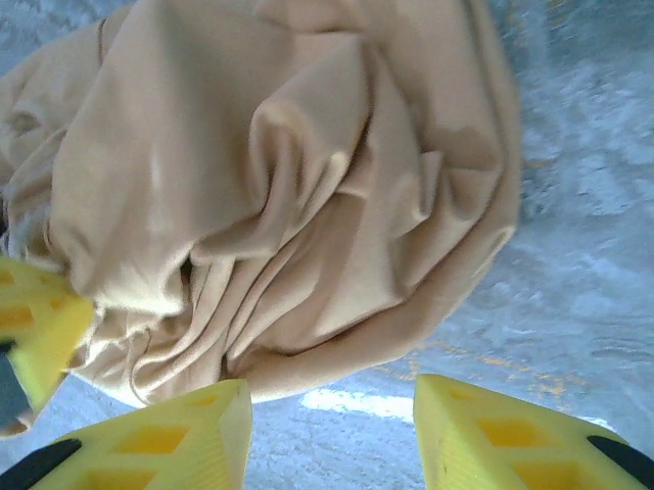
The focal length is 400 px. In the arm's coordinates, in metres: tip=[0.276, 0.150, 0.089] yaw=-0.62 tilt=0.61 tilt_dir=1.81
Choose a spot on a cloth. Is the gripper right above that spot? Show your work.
Cloth: at (273, 184)
Going straight down, the gripper lands at: (400, 340)
Gap right in the image ≈ -0.034 m
Gap up in the image ≈ 0.053 m
Image right, in the arm's axes = (cos(yaw), sin(yaw)) = (cos(-0.62), sin(-0.62)) = (0.814, -0.581)
Image up, in the arm's axes = (-sin(yaw), cos(yaw)) = (0.581, 0.814)
Move = gap right * image right + gap up * image up = -0.034 * (0.814, -0.581) + 0.053 * (0.581, 0.814) = (0.003, 0.063) m
Target = tip + move = (0.276, 0.150) + (0.003, 0.063) = (0.279, 0.213) m
Distance to move = sqrt(0.003^2 + 0.063^2) = 0.063 m
Lined up (within 0.02 m)? 0.063 >= 0.02, so no
